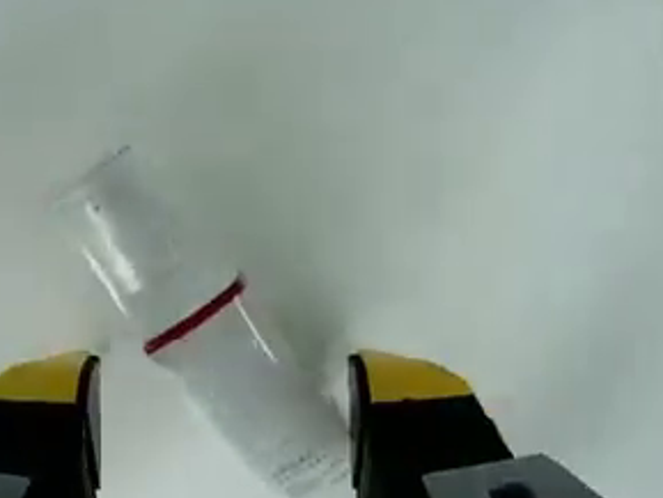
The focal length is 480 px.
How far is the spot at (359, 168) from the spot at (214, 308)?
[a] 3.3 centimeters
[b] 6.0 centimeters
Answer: b
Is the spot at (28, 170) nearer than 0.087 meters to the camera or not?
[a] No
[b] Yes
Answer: a
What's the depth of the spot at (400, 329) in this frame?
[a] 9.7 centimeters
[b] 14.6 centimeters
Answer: b
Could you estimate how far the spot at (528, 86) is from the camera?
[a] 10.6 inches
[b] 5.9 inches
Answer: b
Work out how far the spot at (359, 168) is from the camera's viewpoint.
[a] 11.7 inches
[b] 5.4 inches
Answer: b
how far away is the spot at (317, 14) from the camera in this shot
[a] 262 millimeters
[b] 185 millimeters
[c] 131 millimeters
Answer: c
